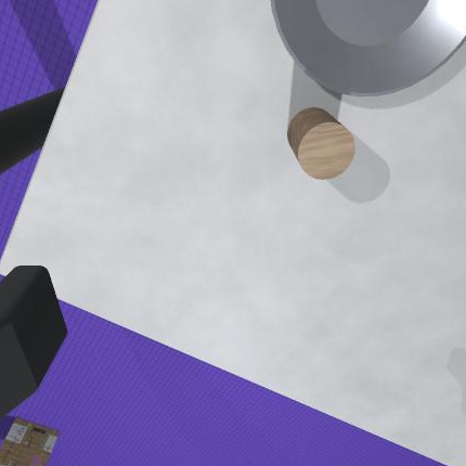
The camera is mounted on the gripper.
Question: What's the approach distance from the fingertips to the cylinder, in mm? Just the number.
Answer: 245

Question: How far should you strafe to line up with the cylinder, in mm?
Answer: right 59

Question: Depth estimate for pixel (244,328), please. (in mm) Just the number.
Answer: 504

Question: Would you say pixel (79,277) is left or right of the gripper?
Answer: left

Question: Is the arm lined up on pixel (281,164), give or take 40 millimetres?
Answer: No.

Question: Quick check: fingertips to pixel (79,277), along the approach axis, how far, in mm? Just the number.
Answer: 307

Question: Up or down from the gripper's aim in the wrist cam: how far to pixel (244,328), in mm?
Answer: down 281

